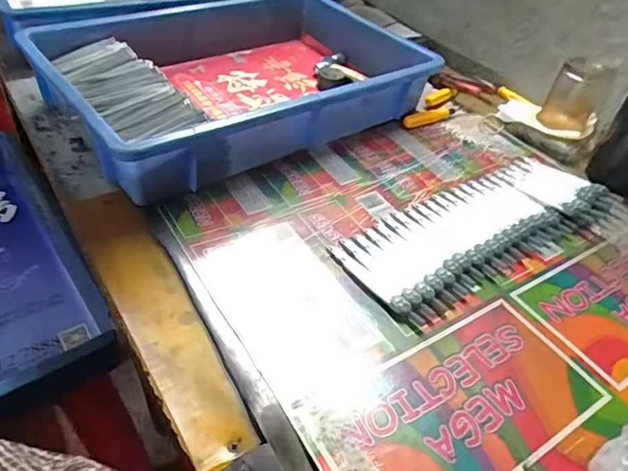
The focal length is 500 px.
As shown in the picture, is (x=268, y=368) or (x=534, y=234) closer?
(x=268, y=368)

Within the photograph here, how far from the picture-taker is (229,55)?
706mm

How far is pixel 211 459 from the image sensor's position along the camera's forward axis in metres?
0.310

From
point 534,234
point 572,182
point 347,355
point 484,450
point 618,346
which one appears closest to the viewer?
point 484,450

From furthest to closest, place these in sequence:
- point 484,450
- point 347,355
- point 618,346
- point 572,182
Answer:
point 572,182 > point 618,346 > point 347,355 > point 484,450

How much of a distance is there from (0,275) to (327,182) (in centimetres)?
41.0

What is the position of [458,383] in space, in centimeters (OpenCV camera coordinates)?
(10.8, 11.1, 37.8)

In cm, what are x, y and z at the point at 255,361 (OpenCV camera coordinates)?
(-4.3, 9.1, 36.0)

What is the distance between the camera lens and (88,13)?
0.593 metres

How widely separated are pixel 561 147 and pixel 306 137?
32.4 centimetres

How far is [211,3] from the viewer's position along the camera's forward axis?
0.673 meters

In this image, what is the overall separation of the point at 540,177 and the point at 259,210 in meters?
0.332

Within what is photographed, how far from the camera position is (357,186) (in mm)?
539

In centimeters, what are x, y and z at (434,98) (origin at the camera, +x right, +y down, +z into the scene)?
(16.6, -18.9, 68.6)

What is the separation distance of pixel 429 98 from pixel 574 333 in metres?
0.376

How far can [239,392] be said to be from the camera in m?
0.342

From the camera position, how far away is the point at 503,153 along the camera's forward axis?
2.033ft

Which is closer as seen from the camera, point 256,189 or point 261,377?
point 261,377

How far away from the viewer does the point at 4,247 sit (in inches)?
24.60

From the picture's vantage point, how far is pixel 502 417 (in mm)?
361

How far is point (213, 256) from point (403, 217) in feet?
0.634

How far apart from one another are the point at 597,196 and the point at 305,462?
0.427 m

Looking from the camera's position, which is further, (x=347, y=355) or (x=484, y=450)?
(x=347, y=355)
